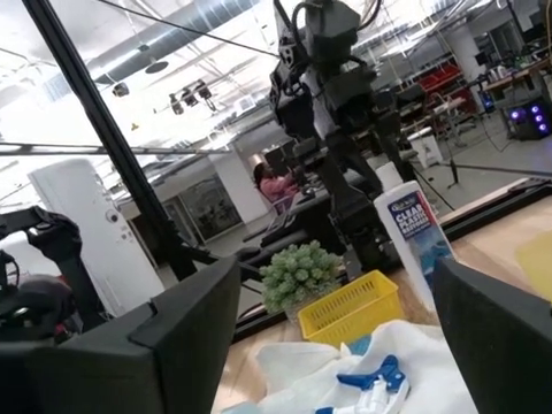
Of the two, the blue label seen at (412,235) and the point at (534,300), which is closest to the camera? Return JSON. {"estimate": "point at (534,300)"}
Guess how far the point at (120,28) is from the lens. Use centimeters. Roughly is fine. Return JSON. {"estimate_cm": 359}
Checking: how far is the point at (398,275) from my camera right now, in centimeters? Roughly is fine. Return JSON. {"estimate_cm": 70}
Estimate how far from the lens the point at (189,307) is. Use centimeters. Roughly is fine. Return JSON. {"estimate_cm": 7}
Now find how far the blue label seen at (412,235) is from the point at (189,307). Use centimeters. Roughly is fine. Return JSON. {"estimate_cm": 40}
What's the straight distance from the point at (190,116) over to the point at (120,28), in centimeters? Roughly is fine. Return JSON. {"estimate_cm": 151}
